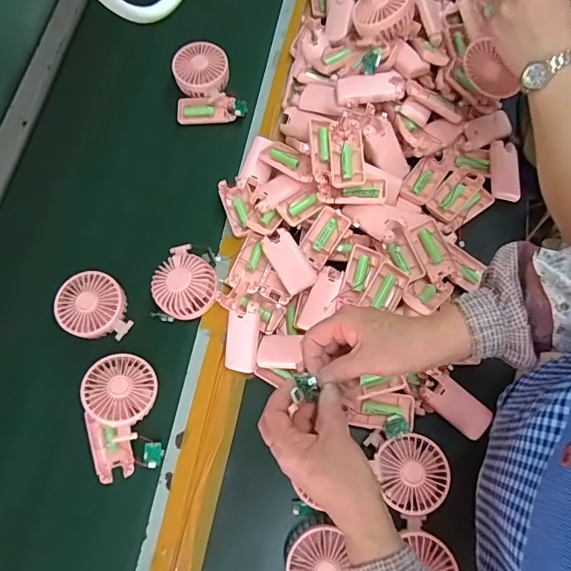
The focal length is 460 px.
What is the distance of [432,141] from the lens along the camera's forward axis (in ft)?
2.172

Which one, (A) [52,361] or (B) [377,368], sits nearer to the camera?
(B) [377,368]

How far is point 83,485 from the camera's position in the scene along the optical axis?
2.220ft

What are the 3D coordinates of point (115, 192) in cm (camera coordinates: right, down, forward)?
(-30.8, -16.8, 82.4)

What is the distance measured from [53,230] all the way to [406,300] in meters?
0.616

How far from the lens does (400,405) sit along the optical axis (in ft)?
1.876

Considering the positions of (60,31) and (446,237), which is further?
(60,31)

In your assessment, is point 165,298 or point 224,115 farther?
point 224,115

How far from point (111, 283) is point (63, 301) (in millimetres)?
67

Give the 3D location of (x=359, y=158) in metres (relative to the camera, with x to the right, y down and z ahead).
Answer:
(0.104, -0.177, 0.634)

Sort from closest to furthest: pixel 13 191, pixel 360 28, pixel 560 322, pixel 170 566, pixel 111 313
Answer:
pixel 560 322 < pixel 170 566 < pixel 111 313 < pixel 360 28 < pixel 13 191

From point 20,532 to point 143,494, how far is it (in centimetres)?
15.9

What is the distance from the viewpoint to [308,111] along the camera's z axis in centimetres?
69.7

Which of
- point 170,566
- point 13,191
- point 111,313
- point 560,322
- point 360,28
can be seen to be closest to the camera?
point 560,322

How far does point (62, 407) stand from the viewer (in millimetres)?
743

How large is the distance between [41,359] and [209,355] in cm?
33.9

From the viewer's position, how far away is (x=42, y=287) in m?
0.799

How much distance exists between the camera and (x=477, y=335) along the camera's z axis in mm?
360

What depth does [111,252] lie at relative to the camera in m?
0.842

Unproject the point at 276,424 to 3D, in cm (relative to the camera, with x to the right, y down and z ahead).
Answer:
(-0.8, 11.6, 38.1)

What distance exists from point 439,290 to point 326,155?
0.243 meters

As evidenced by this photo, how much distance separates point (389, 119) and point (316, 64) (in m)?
0.160

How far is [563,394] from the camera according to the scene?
0.963 ft
